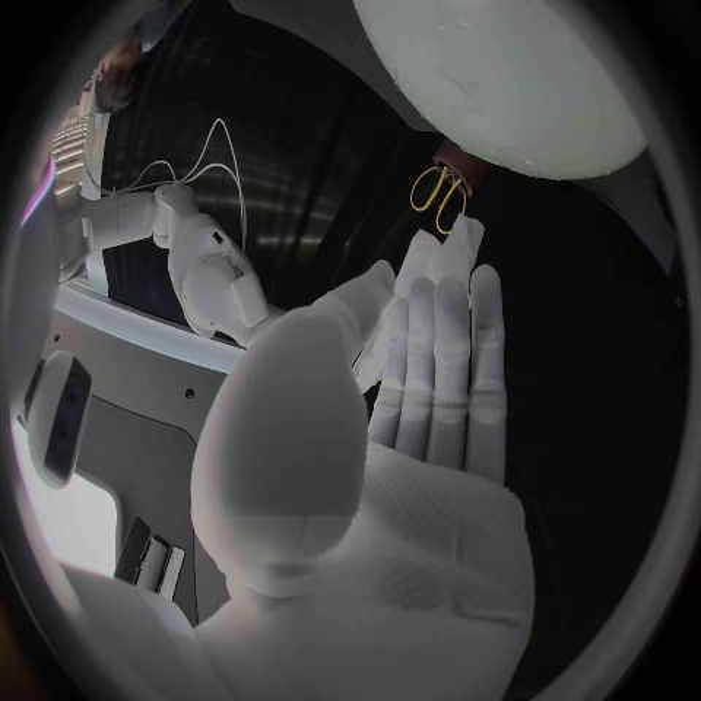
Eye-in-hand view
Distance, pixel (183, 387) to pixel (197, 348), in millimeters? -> 285 mm.
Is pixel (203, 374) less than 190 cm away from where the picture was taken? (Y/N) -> Y.
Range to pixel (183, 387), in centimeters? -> 103.3 cm.
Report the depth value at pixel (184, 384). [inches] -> 41.2 in.
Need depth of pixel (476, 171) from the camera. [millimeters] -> 219 mm.
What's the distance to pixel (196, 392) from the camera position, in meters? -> 1.080 m.
